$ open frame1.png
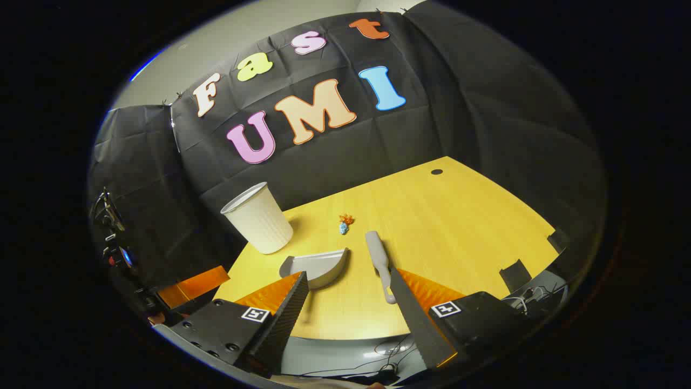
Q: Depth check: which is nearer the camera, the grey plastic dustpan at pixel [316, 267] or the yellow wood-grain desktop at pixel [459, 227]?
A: The yellow wood-grain desktop
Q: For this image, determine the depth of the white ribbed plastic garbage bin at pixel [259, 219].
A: Around 58.2 cm
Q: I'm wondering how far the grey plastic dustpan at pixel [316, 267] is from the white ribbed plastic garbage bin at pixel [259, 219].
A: Around 29.1 cm
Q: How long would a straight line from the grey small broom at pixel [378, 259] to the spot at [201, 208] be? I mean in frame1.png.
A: Around 130.0 cm
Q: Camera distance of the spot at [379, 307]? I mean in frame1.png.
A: Around 30.4 cm
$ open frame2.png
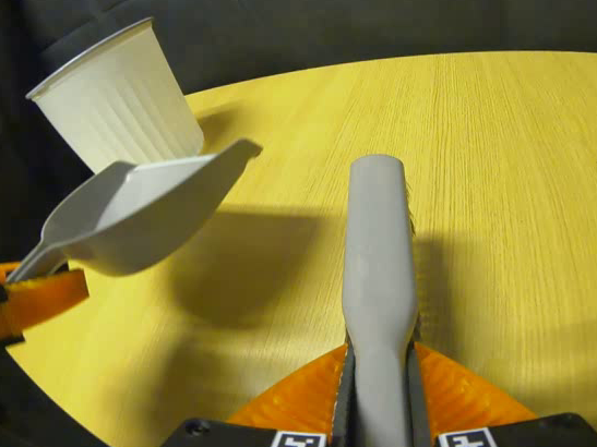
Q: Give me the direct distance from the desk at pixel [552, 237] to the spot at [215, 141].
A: Around 45.6 cm
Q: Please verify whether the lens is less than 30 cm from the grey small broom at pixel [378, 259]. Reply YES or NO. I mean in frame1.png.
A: NO
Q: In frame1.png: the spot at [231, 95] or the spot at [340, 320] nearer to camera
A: The spot at [340, 320]
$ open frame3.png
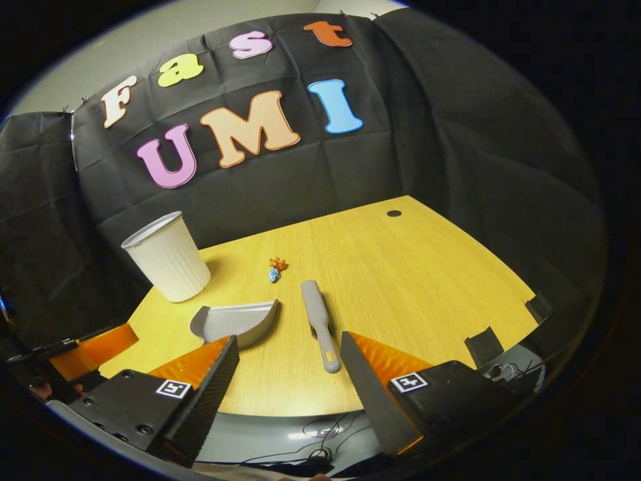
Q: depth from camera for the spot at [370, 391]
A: Around 8.6 cm
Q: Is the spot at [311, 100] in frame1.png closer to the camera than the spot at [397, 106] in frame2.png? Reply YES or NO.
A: NO
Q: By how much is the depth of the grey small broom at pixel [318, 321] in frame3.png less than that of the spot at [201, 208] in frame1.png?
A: 62.3 cm
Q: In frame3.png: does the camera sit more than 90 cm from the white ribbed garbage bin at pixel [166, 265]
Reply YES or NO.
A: NO
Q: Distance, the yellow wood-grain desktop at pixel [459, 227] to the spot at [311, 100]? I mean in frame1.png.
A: Around 91.2 cm
